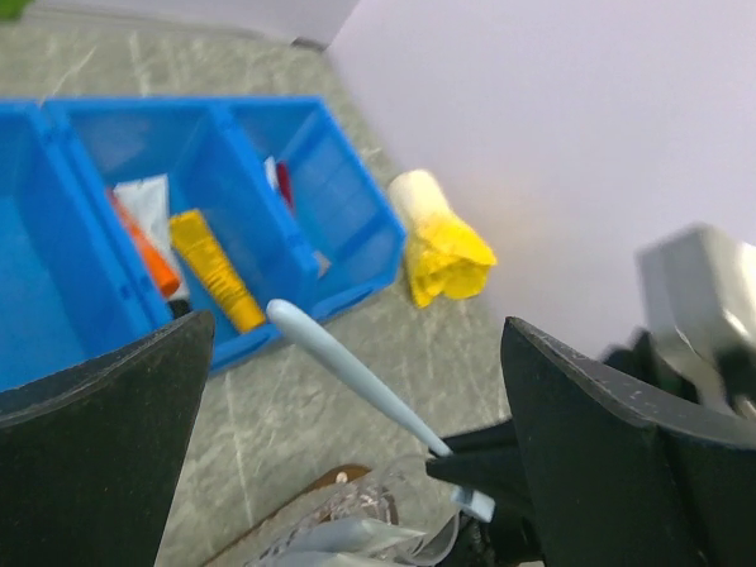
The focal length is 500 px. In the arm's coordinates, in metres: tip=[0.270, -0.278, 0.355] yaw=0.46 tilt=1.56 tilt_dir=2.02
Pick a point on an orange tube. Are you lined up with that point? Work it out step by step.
Orange tube: pixel (162, 270)
Where the gripper would land if it went straight down: (97, 519)
Gap right in the picture ≈ -0.023 m (measured parallel to the ground, though from here the point appears right of the landing spot)
Gap up in the picture ≈ 0.186 m
Picture right, in the arm's axes = (cos(yaw), sin(yaw)) = (cos(0.46), sin(0.46)) = (0.896, 0.444)
Picture up, in the arm's axes = (-sin(yaw), cos(yaw)) = (-0.444, 0.896)
Move = gap right × picture right + gap up × picture up = -0.023 × (0.896, 0.444) + 0.186 × (-0.444, 0.896) = (-0.103, 0.156) m
Goal = tip + move = (0.270, -0.278) + (-0.103, 0.156) = (0.167, -0.122) m
Distance to move = √((-0.103)² + 0.156²) = 0.187 m
Lined up (within 0.02 m)? 0.187 ≥ 0.02, so no
